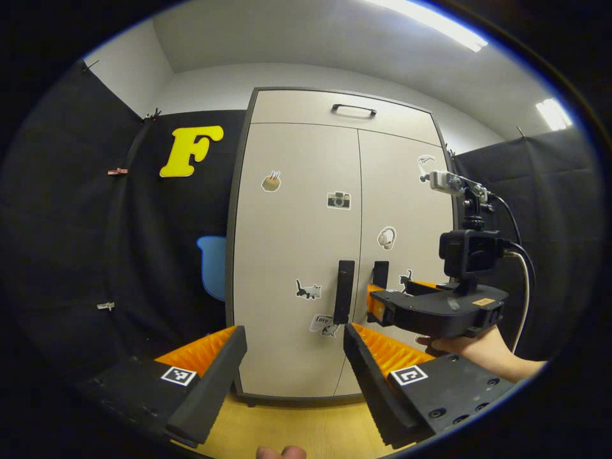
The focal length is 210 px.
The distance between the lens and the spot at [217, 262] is 77 centimeters.
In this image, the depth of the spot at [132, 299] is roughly 63 centimeters.
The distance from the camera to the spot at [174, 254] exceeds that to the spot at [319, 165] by 31 centimeters.
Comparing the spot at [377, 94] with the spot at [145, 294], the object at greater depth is the spot at [377, 94].
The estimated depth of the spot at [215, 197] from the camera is 78 centimeters.
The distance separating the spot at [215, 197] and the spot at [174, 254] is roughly 32 centimeters.
